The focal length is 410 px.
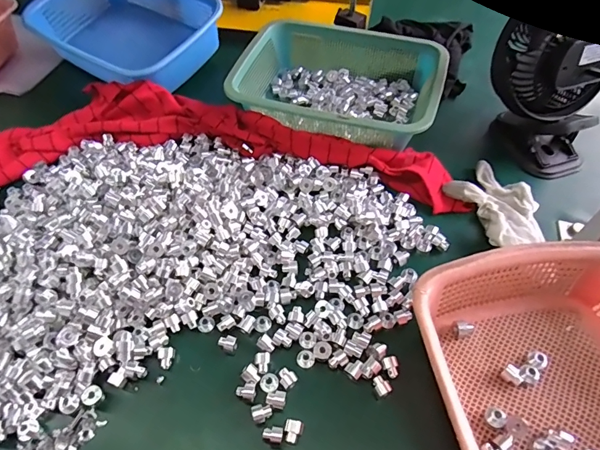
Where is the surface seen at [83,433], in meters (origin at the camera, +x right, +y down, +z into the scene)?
(-0.190, 0.183, 0.361)

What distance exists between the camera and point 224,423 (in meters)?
0.371

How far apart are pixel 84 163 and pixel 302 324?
0.355 meters

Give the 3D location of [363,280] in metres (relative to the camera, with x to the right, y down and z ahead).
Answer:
(0.068, 0.059, 0.438)

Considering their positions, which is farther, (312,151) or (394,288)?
(312,151)

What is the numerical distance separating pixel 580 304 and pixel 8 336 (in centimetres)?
55.6

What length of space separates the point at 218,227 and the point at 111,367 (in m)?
0.172

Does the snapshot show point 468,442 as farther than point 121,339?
No

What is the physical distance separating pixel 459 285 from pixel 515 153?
26.5 centimetres

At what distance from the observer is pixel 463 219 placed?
0.487 m

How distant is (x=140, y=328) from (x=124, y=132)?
28.9 centimetres

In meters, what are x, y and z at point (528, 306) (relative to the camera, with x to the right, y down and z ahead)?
(0.232, 0.082, 0.418)

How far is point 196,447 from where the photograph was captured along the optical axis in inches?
14.14

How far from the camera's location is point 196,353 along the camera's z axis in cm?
40.7

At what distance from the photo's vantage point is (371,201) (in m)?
0.498

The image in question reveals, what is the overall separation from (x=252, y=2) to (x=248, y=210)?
0.449m

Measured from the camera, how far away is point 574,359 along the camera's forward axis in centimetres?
39.3

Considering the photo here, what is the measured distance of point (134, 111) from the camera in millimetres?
577

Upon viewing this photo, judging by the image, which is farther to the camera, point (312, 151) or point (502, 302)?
point (312, 151)

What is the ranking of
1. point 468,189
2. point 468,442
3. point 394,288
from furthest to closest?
point 468,189, point 394,288, point 468,442

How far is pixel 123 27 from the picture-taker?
0.752 metres

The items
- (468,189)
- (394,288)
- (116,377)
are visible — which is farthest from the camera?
(468,189)

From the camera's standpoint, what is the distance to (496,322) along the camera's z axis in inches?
16.31
